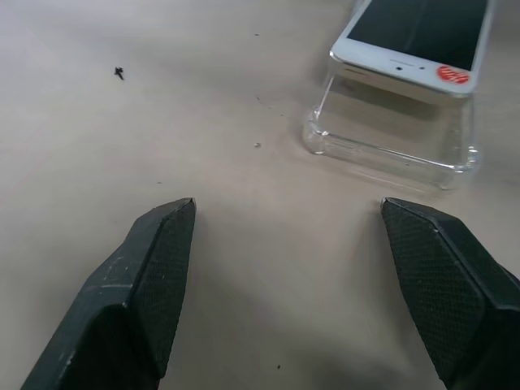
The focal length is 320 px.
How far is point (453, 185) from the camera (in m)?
0.109
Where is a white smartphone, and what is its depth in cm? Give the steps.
Location: (426, 44)
Endpoints: (331, 48), (484, 48)
Size in pixels = 484 - 331 = 153 px
Actual size ≈ 6.0 cm
Depth = focal length × actual size / size in pixels = 320 × 6.0 / 153 = 12.5 cm
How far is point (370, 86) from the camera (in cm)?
13.5
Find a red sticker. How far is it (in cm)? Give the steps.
Location: (447, 73)
Endpoints: (437, 70), (467, 81)
Size in pixels = √((467 - 437)² + (81 - 70)²) = 32 px
Actual size ≈ 1.1 cm
Depth = focal length × actual size / size in pixels = 320 × 1.1 / 32 = 11.0 cm
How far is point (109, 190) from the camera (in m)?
0.111
